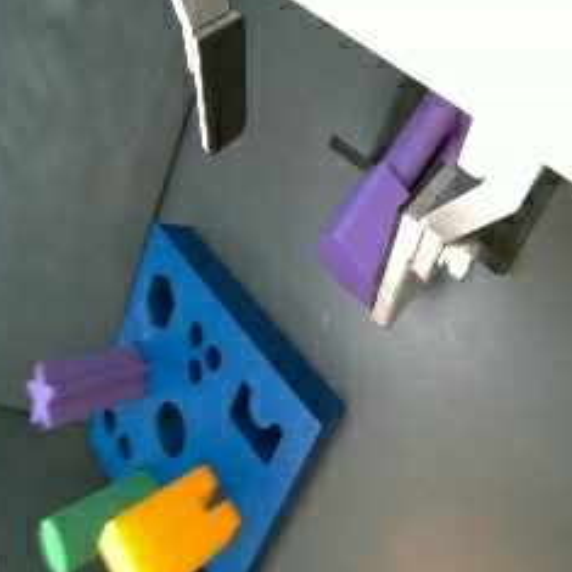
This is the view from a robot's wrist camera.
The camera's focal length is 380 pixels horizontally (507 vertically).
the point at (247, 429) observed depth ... 339 mm
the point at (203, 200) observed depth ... 419 mm
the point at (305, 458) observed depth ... 303 mm
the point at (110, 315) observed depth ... 485 mm
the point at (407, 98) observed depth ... 296 mm
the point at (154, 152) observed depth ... 427 mm
